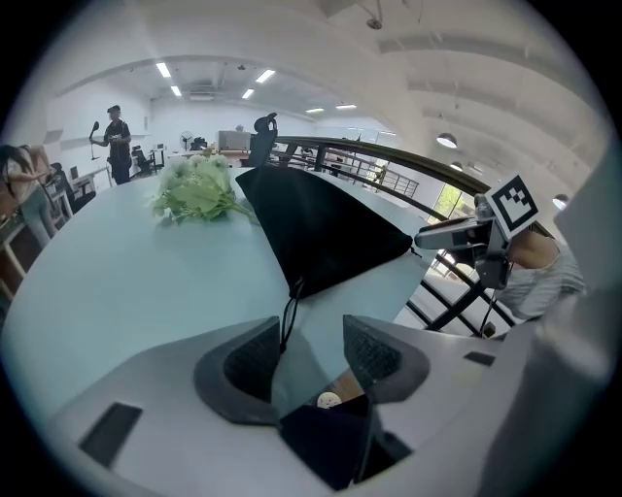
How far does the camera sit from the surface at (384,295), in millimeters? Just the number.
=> 163
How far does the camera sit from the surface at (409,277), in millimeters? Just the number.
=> 202
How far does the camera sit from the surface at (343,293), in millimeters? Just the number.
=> 156
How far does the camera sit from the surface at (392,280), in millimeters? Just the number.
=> 189
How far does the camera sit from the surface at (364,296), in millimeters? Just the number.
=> 157
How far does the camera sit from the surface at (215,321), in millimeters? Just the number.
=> 100
